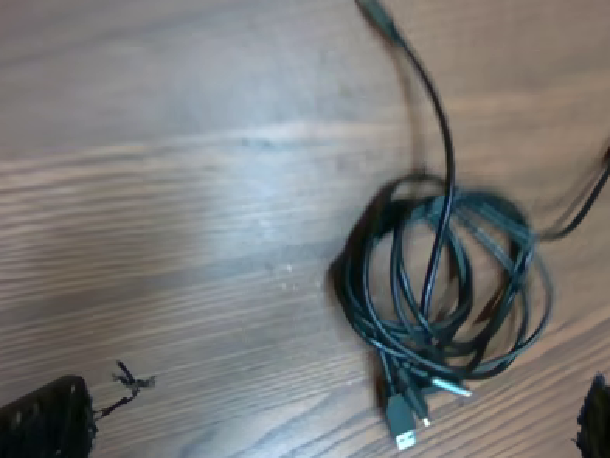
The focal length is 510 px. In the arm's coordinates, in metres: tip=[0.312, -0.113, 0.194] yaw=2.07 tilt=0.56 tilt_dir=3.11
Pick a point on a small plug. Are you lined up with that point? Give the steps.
Small plug: at (398, 407)
Where the gripper would land: (235, 291)
Error right in the picture ≈ 0.097 m
Error up in the picture ≈ -0.072 m
Picture right, in the arm's axes = (cos(yaw), sin(yaw)) = (cos(2.07), sin(2.07)) = (-0.479, 0.878)
Picture up, in the arm's axes = (-sin(yaw), cos(yaw)) = (-0.878, -0.479)
Move = error right × picture right + error up × picture up = 0.097 × (-0.479, 0.878) + (-0.072) × (-0.878, -0.479) = (0.017, 0.120) m
Goal = tip + move = (0.312, -0.113) + (0.017, 0.120) = (0.329, 0.007) m
Length of the move = √(0.017² + 0.120²) = 0.121 m
Lined up (within 0.02 m)? 0.121 ≥ 0.02, so no
